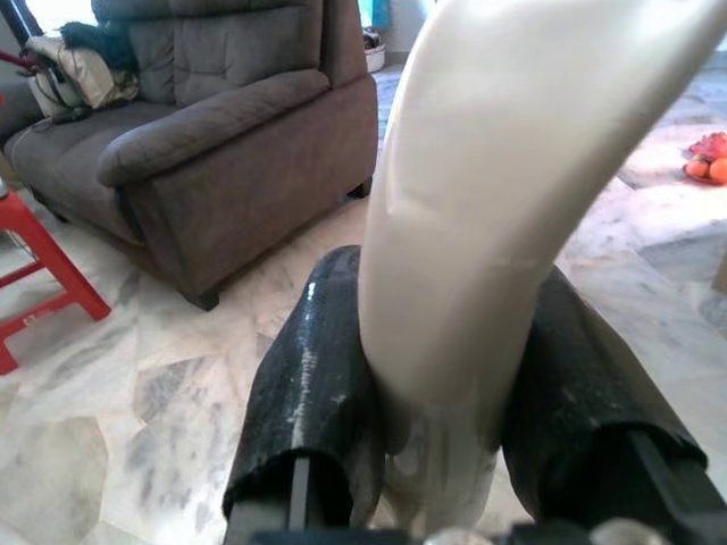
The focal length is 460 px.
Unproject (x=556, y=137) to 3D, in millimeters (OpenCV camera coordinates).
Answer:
(29, -19, 70)

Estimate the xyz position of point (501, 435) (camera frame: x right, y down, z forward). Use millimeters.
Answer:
(21, 26, 70)

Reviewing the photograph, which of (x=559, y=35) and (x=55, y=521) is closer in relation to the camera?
(x=559, y=35)

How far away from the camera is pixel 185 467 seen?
1.003 meters

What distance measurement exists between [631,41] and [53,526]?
1.248m

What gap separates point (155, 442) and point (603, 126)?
120.7 centimetres

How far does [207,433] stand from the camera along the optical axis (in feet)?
3.486

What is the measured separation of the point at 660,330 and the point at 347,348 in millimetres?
1251

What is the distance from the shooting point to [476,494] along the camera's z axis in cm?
7.9

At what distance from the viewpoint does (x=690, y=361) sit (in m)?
1.003

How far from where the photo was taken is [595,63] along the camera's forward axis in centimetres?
6.6

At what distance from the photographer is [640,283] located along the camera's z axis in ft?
4.027

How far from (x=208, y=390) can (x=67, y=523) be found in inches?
14.77

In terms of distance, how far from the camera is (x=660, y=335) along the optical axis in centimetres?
107.4

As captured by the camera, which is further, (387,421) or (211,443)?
(211,443)

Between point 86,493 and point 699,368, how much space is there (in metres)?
1.346

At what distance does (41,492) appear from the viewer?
1014 millimetres

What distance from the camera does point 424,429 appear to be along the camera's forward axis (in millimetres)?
66

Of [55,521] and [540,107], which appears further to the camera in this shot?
[55,521]

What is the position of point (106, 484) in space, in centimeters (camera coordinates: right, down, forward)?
(-56.4, 47.7, 100.3)

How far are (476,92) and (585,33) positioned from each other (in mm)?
17
